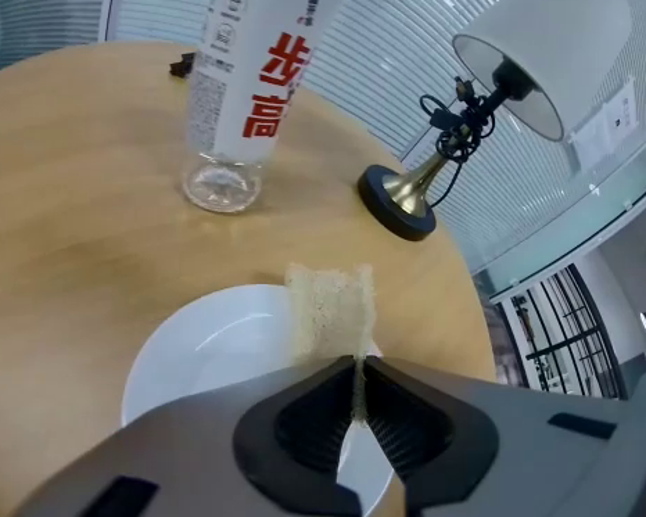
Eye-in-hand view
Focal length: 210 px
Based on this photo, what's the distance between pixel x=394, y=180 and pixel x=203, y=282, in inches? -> Around 9.8 inches.
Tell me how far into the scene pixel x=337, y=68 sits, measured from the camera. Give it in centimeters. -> The depth is 46.6 centimeters.
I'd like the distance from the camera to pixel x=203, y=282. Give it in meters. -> 0.128 meters from the camera.
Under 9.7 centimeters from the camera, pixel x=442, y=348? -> no
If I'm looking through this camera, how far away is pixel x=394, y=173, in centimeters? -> 29.1 centimeters from the camera.
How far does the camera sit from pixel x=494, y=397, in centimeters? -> Depth: 4.9 centimeters.
